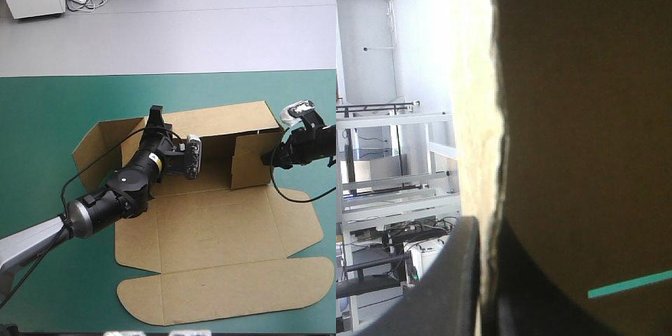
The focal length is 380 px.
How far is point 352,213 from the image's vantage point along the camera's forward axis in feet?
8.010

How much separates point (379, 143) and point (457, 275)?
14.768 ft

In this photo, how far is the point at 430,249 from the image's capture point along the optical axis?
2477mm

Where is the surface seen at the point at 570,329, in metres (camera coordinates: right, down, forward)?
(0.011, 0.026, 0.065)

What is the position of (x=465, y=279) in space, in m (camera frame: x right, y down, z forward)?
(-0.008, 0.024, 0.082)

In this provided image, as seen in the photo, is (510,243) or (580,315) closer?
(580,315)

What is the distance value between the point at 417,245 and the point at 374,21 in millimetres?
3372

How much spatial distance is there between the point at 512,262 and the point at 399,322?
0.031m

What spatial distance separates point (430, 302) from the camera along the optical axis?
0.073 meters

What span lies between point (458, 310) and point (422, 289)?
0.011 m

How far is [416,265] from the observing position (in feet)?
7.843

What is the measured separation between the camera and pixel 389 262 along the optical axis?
265.7 centimetres

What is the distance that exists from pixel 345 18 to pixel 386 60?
0.677 meters

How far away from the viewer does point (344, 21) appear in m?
4.470

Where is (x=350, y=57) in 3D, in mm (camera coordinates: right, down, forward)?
(-1871, -1341, 4467)

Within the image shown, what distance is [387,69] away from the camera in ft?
15.519

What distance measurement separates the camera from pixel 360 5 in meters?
4.581

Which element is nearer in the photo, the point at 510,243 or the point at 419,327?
the point at 419,327

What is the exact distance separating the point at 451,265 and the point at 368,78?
491.7 cm

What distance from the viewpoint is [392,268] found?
2.730m
